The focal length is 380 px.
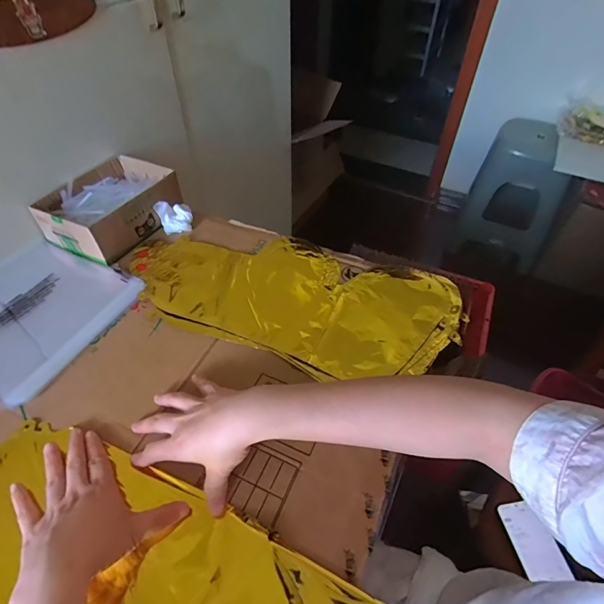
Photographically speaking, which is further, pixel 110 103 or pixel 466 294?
pixel 466 294

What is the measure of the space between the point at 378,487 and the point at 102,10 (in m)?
0.771

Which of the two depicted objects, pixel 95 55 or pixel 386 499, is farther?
pixel 95 55

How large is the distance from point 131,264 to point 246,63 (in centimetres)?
110.4

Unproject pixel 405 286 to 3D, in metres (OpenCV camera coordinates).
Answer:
(0.149, -0.023, 0.549)

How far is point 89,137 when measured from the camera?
0.666 metres

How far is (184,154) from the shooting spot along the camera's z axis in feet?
2.695

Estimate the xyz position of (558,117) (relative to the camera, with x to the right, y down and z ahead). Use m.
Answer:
(1.490, -1.074, 2.212)

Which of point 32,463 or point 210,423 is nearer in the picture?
point 210,423

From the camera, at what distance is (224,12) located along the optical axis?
1256mm

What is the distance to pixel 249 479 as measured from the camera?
0.374 m

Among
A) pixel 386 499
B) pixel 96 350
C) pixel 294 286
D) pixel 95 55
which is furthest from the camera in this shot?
pixel 95 55

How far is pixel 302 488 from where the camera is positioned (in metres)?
0.370

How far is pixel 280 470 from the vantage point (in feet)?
1.249

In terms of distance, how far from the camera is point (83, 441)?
1.268 feet

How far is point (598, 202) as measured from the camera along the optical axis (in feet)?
5.500

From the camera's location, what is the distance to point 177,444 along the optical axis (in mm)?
344

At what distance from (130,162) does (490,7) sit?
1488mm

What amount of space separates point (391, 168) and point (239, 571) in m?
2.786

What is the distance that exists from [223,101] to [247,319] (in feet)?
4.309

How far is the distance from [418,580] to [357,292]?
0.367 m

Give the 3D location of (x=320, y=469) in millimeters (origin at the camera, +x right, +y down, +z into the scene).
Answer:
(19, 169, 384)

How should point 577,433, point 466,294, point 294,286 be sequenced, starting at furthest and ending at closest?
point 466,294, point 294,286, point 577,433
